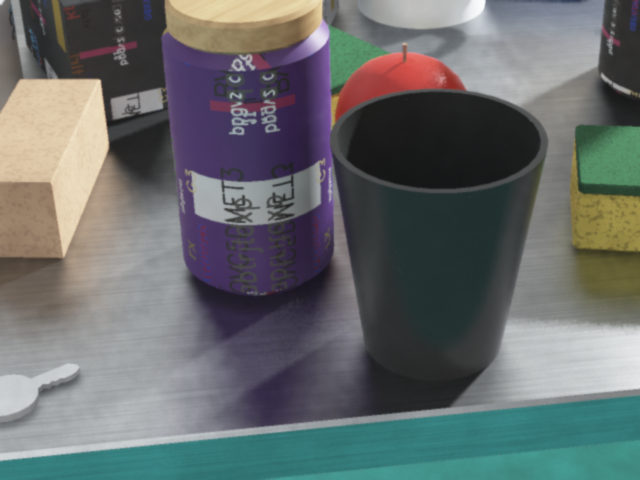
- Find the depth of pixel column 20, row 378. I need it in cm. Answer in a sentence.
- From where the picture was taken, pixel column 20, row 378 is about 56.4 cm away.
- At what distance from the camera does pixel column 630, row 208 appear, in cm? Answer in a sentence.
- From where the picture was taken, pixel column 630, row 208 is about 62.6 cm away.
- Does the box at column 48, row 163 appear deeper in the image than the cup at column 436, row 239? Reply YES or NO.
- YES
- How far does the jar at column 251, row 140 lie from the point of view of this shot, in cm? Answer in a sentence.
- From the lens, the jar at column 251, row 140 is about 56.5 cm away.
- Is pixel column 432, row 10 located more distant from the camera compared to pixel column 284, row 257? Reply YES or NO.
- YES
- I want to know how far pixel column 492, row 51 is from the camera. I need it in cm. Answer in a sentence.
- Pixel column 492, row 51 sits 84.2 cm from the camera.
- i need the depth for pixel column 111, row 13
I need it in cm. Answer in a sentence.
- Pixel column 111, row 13 sits 73.9 cm from the camera.
